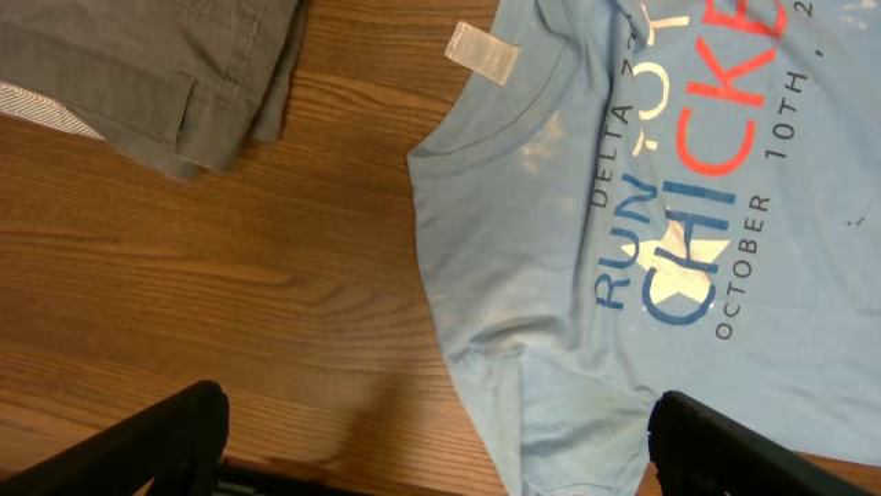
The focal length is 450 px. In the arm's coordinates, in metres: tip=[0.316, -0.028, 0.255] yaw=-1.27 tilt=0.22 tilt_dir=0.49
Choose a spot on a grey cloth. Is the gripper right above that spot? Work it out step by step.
Grey cloth: at (167, 69)
Spot straight below the gripper: (456, 213)
Offset right in the image ≈ -0.174 m
Offset up in the image ≈ 0.097 m
Image right, in the arm's axes = (cos(yaw), sin(yaw)) = (cos(-1.27), sin(-1.27)) = (0.296, -0.955)
Image up, in the arm's axes = (-sin(yaw), cos(yaw)) = (0.955, 0.296)
Move = offset right · image right + offset up · image up = -0.174 · (0.296, -0.955) + 0.097 · (0.955, 0.296) = (0.041, 0.195) m
Goal = tip + move = (0.316, -0.028) + (0.041, 0.195) = (0.357, 0.167) m
Distance to move = √(0.041² + 0.195²) = 0.199 m
Lined up (within 0.02 m)? 0.199 ≥ 0.02, so no
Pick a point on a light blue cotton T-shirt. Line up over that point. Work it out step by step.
Light blue cotton T-shirt: at (647, 183)
Spot straight below the gripper: (456, 213)
Offset right in the image ≈ 0.144 m
Offset up in the image ≈ 0.025 m
Image right, in the arm's axes = (cos(yaw), sin(yaw)) = (cos(-1.27), sin(-1.27)) = (0.296, -0.955)
Image up, in the arm's axes = (-sin(yaw), cos(yaw)) = (0.955, 0.296)
Move = offset right · image right + offset up · image up = 0.144 · (0.296, -0.955) + 0.025 · (0.955, 0.296) = (0.066, -0.130) m
Goal = tip + move = (0.316, -0.028) + (0.066, -0.130) = (0.382, -0.158) m
Distance to move = √(0.066² + (-0.130)²) = 0.146 m
Already lined up (within 0.02 m)? 0.146 ≥ 0.02, so no
